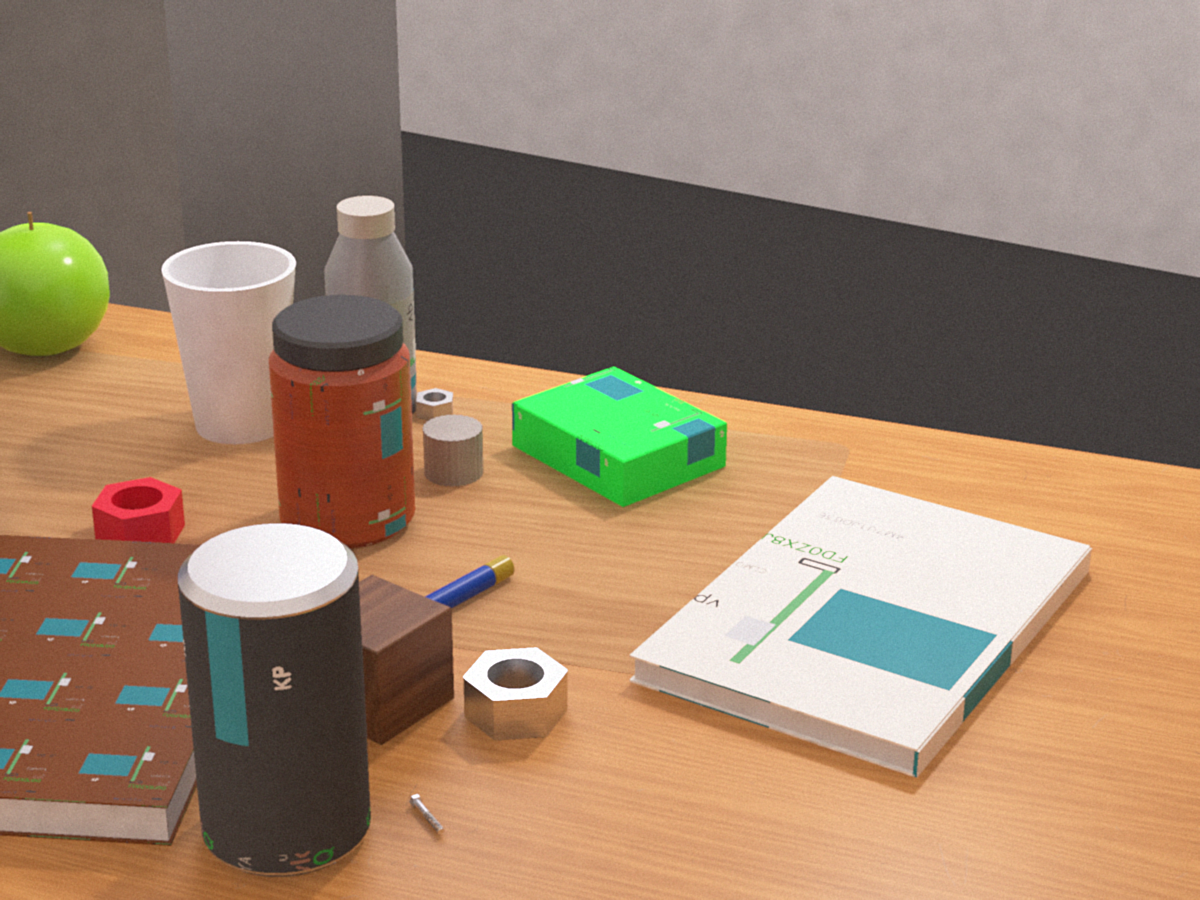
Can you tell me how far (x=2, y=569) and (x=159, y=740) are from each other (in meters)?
0.169

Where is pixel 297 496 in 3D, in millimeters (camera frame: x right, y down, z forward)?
(-145, 22, 1053)

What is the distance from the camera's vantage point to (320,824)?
32.55 inches

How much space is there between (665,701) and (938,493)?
0.242m

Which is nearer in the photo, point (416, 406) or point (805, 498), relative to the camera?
point (805, 498)

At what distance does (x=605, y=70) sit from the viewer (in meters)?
4.074

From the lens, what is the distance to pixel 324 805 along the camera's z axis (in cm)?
82.4

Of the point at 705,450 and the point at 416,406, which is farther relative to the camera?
the point at 416,406

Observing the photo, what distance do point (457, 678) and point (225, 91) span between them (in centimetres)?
149.4

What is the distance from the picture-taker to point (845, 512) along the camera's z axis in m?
1.072

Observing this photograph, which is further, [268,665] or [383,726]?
[383,726]

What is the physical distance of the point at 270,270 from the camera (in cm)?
117.4

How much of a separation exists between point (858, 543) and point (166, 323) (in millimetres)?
481

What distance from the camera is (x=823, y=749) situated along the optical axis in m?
0.915

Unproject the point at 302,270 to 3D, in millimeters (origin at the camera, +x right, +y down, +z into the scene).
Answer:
(-350, -211, 2581)

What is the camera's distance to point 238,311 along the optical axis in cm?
112.3

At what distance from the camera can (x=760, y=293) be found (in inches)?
142.08
